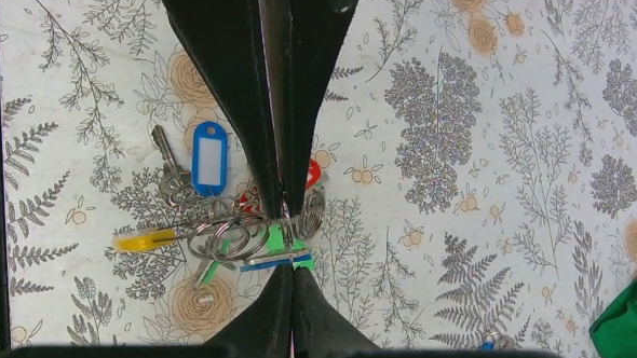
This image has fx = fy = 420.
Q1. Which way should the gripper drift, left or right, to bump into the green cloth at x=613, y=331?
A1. right

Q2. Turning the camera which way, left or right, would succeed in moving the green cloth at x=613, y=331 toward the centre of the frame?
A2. right

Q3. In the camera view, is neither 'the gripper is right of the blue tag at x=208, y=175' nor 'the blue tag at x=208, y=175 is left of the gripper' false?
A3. yes

